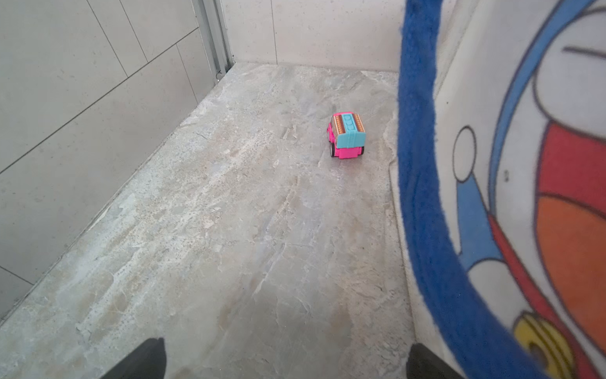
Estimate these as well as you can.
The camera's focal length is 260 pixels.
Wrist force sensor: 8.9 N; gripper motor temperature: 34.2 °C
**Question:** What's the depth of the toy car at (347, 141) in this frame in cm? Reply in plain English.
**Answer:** Approximately 23.2 cm.

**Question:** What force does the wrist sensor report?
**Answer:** The wrist sensor reports a force of 8.9 N.

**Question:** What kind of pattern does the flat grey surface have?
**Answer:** The surface has a mottled, stone-like pattern with lighter streaks.

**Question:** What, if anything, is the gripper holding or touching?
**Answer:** The gripper does not appear to be holding or touching anything.

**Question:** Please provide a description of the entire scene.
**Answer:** A small pink and blue toy vehicle rests on a grey stone-like surface bordered by pale tiled walls. On the right hangs a light fabric with a blue edge and a colourful printed design. Two dark gripper tips are visible at the bottom of the photo.

